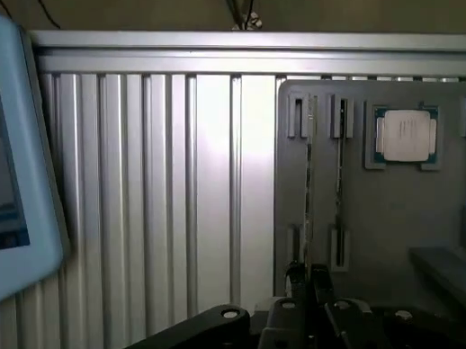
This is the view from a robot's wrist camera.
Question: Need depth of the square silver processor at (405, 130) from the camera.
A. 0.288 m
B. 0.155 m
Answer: A.

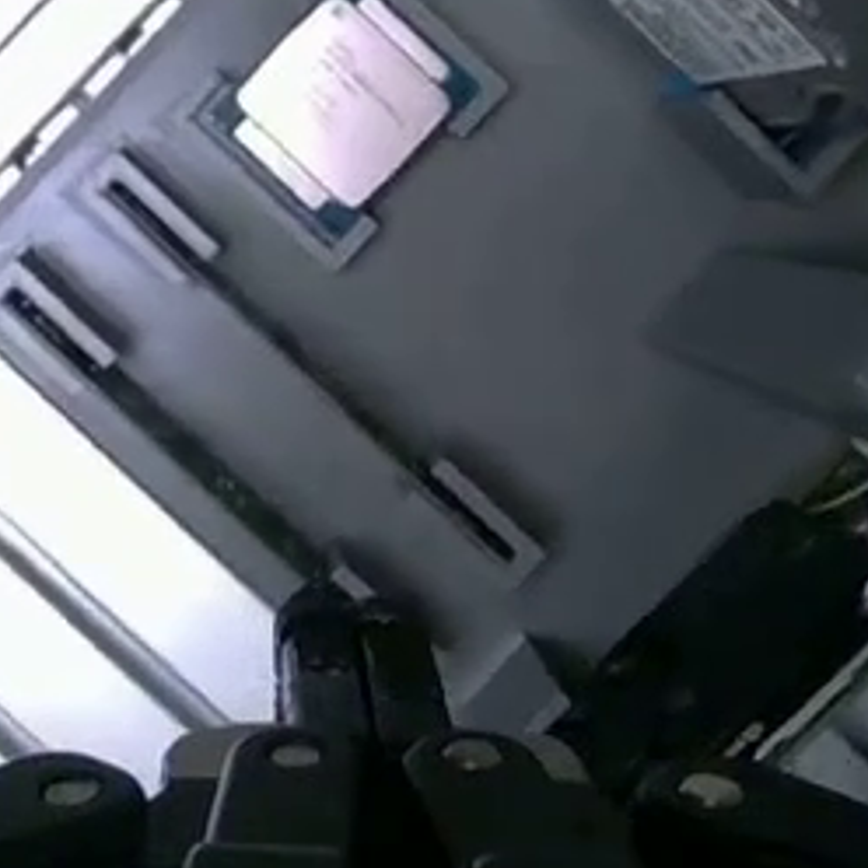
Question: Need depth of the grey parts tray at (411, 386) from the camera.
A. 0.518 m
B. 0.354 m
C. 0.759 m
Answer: B.

